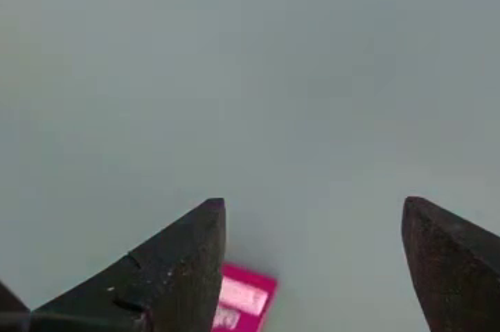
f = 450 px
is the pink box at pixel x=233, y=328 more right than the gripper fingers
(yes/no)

No.

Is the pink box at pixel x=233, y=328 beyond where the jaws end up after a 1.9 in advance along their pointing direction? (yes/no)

Yes.

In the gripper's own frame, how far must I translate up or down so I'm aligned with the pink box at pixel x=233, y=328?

4.3 in down.

